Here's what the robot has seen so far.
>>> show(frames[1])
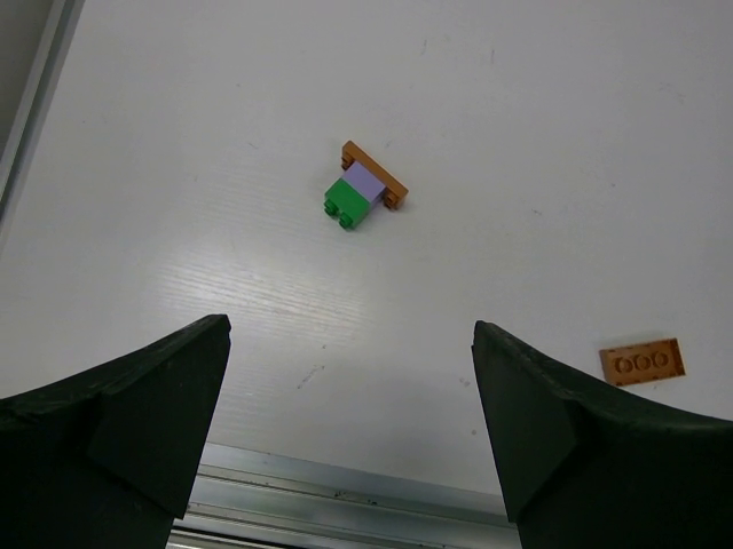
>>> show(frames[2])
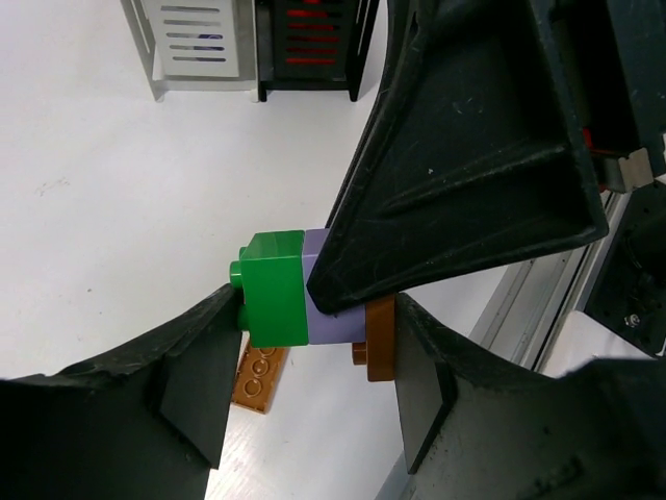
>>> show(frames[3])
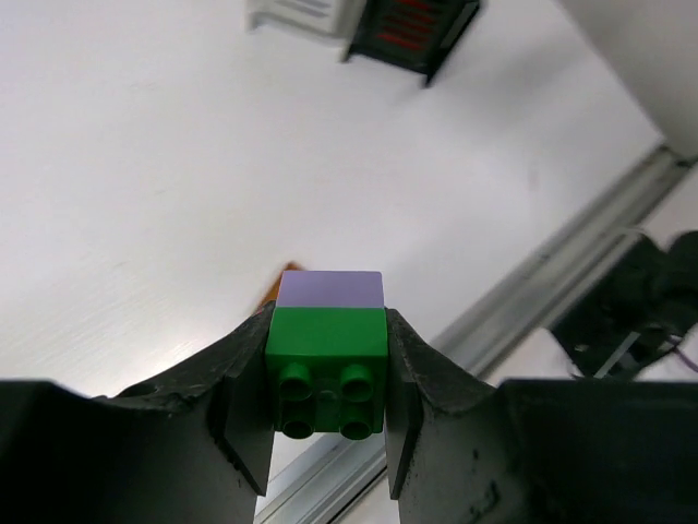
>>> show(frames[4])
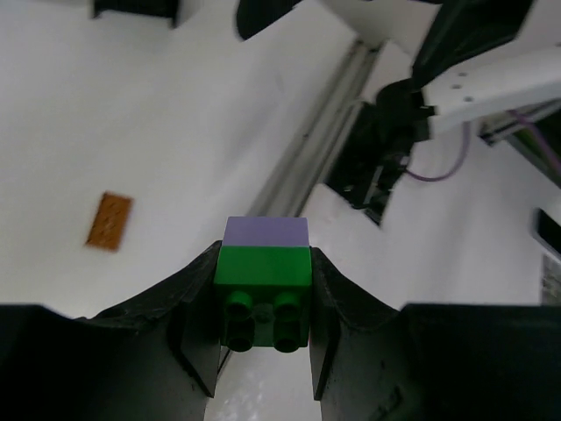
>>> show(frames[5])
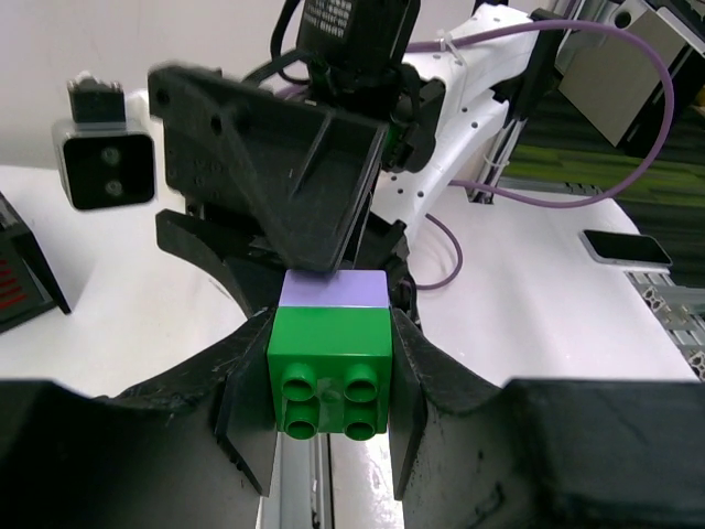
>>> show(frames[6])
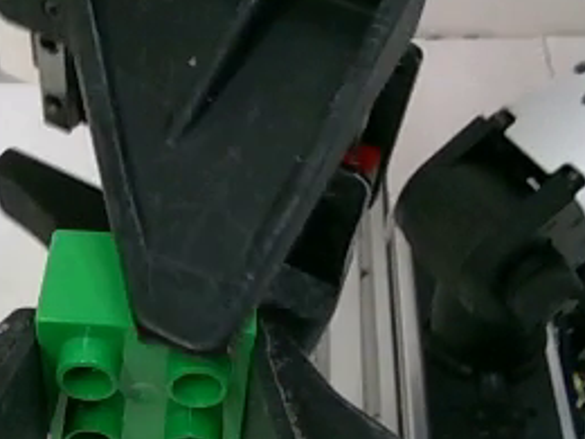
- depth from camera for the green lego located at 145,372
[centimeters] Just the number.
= 13.0
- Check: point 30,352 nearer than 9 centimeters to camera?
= Nope
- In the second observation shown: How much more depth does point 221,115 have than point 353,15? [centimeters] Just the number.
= 5.9
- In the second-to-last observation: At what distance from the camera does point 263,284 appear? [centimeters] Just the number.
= 18.2
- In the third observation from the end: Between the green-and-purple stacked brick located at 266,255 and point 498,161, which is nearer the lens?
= green-and-purple stacked brick located at 266,255
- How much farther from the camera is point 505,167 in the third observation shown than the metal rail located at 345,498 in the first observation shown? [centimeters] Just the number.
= 16.4
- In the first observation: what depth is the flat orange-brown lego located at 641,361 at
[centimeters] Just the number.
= 37.2
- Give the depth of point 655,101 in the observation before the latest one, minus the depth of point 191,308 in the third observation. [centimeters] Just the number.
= 247.2
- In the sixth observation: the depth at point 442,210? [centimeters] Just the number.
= 43.3
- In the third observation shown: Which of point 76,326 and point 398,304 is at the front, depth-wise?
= point 76,326
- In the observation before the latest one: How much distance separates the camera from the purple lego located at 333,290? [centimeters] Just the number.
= 13.1
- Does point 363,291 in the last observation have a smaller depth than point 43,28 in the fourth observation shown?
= Nope
